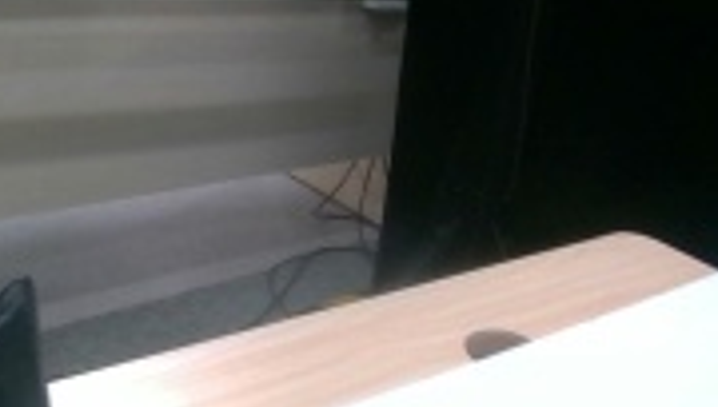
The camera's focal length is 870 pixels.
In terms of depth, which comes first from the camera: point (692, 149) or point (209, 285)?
point (692, 149)
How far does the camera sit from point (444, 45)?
1.45 meters
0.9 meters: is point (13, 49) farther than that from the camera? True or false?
true
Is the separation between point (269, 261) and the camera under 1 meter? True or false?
false
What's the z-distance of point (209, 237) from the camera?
2.04 meters
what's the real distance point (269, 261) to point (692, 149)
1.05 meters
